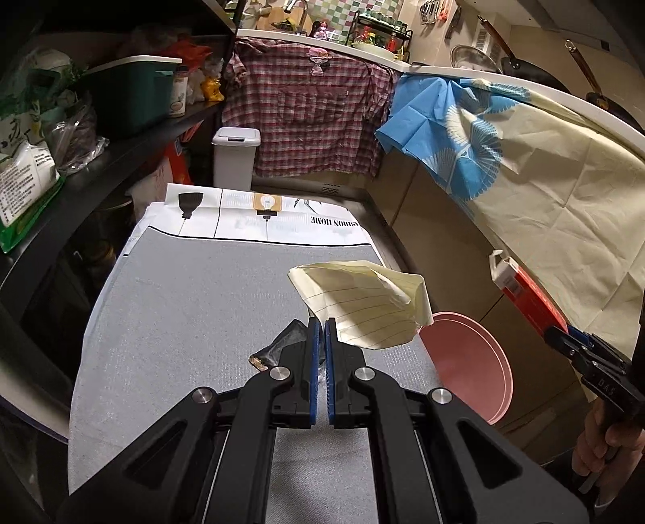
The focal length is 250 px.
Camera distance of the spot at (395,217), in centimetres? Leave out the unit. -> 103.4
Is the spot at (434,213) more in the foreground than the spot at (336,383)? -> No
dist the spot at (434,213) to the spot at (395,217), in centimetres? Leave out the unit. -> 26.2
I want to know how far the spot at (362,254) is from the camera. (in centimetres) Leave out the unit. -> 45.7
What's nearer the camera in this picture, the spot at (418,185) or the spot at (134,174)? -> spot at (134,174)
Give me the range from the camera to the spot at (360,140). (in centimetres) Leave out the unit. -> 110.9
